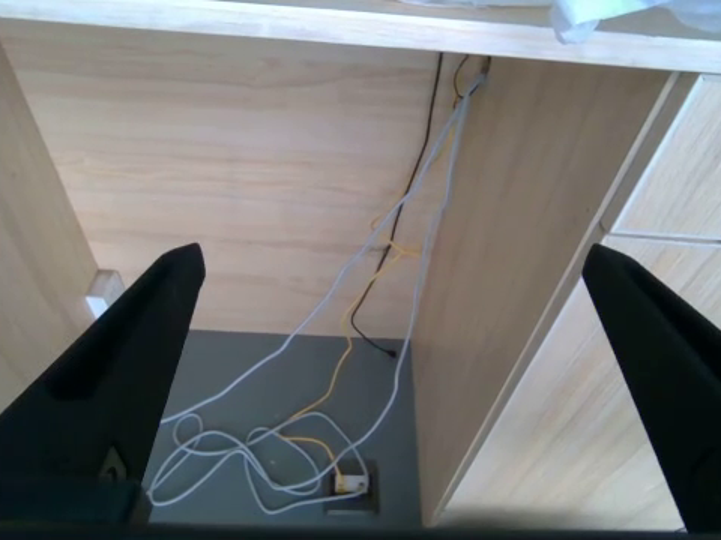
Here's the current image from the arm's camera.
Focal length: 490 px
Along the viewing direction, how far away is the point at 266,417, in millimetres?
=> 1132 mm
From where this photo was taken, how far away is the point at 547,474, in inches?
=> 27.0 in
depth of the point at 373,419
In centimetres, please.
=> 113.8 cm
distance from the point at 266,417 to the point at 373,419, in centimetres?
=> 24.3 cm
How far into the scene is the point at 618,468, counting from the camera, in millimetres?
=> 651 mm
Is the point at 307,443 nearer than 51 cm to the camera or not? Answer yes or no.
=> No
